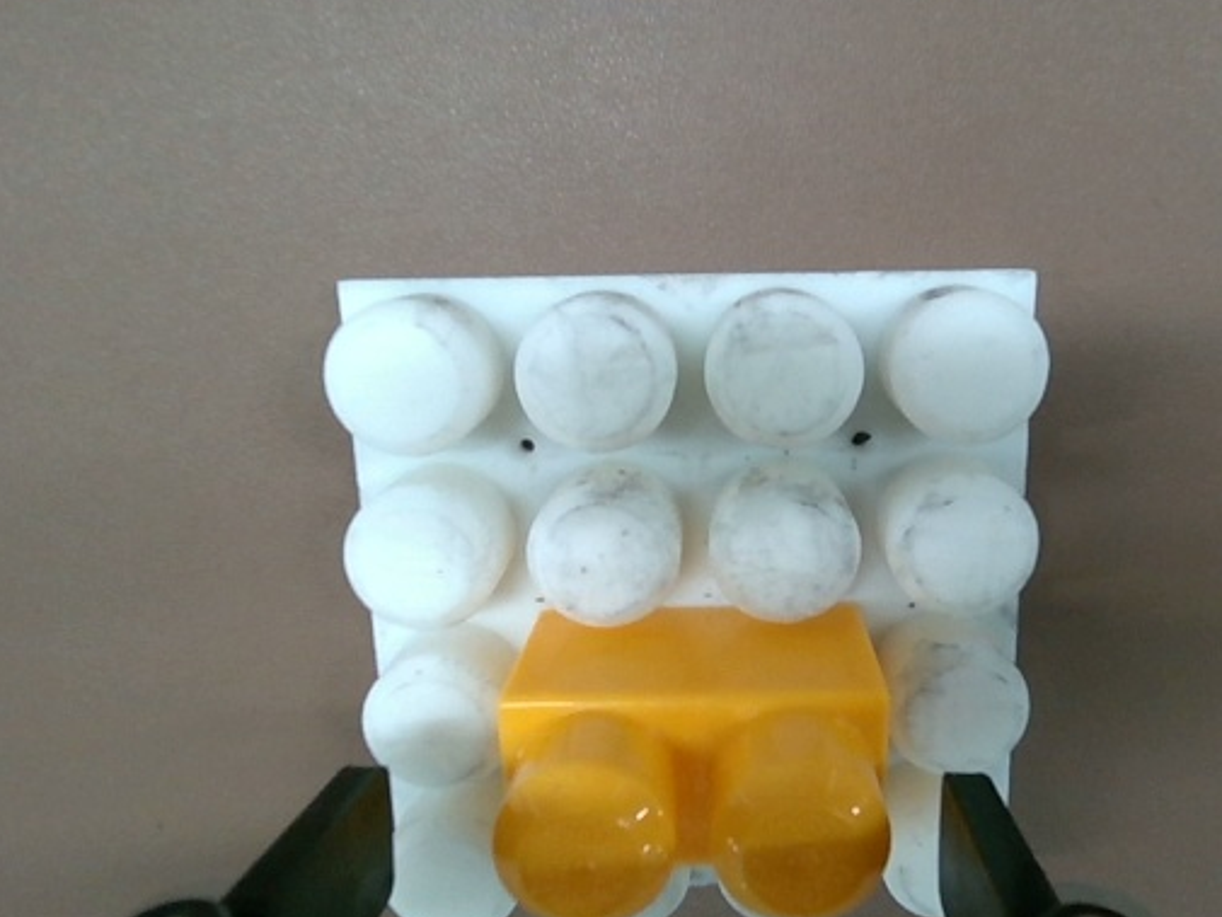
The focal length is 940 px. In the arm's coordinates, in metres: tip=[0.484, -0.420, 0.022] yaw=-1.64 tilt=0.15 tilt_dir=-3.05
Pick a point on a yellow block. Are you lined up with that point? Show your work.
Yellow block: at (681, 736)
Spot straight below the gripper: (669, 793)
Error right in the picture ≈ 0.003 m
Error up in the picture ≈ 0.018 m
Picture right, in the arm's axes = (cos(yaw), sin(yaw)) = (cos(-1.64), sin(-1.64)) = (-0.069, -0.998)
Picture up, in the arm's axes = (-sin(yaw), cos(yaw)) = (0.998, -0.069)
Move = error right × picture right + error up × picture up = 0.003 × (-0.069, -0.998) + 0.018 × (0.998, -0.069) = (0.018, -0.004) m
Target = tip + move = (0.484, -0.420) + (0.018, -0.004) = (0.502, -0.424) m
Length of the move = √(0.018² + (-0.004)²) = 0.018 m
Lined up (within 0.02 m)? 0.018 < 0.02, so yes
